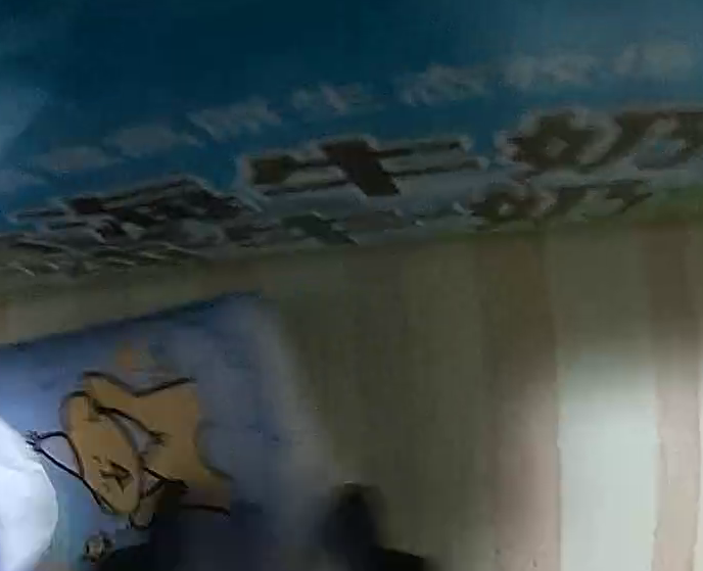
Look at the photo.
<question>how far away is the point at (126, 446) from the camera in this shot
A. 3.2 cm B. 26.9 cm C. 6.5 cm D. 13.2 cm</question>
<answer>D</answer>
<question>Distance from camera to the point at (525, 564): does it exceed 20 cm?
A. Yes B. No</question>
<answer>B</answer>
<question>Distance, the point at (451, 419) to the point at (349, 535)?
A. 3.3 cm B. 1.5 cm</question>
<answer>A</answer>
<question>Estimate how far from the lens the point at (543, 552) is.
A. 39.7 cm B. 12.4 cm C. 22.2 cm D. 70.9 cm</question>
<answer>B</answer>
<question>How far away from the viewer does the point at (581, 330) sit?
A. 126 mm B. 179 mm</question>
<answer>A</answer>
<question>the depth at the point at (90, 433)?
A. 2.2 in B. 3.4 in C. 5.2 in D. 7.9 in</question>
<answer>C</answer>
